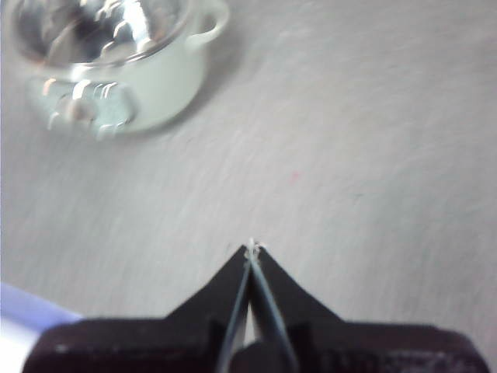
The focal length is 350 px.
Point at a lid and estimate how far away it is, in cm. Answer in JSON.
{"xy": [60, 33], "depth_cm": 47.5}
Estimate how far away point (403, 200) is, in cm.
46.6
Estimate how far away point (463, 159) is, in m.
0.498
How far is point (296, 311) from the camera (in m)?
0.083
